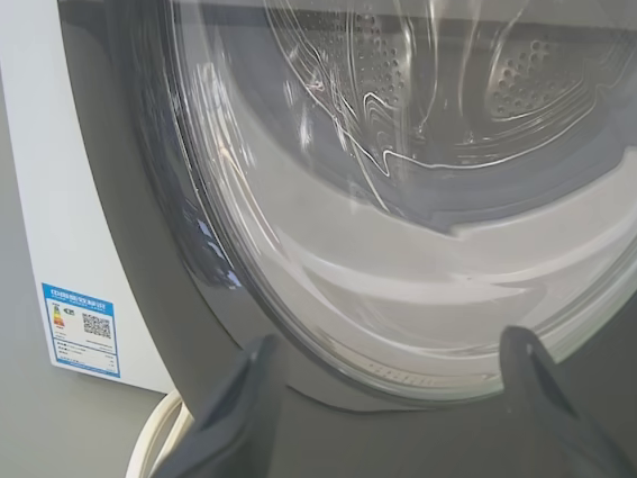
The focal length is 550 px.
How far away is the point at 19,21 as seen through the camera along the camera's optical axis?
1.318 feet

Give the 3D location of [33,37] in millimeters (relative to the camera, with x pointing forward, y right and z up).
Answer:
(405, -191, 136)

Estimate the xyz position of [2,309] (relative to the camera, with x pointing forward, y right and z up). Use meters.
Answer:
(0.681, -0.352, -0.080)

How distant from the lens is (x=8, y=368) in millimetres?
619

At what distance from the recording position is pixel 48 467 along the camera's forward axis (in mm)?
540

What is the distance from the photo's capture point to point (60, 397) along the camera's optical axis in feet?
1.973

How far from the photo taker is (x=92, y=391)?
612mm

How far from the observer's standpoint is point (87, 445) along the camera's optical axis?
0.563 meters

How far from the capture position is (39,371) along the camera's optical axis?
62.2 cm

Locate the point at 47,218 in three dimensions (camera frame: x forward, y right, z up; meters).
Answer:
(0.494, -0.220, 0.017)

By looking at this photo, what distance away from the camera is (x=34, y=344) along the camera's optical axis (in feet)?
2.120

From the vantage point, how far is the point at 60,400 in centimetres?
59.7
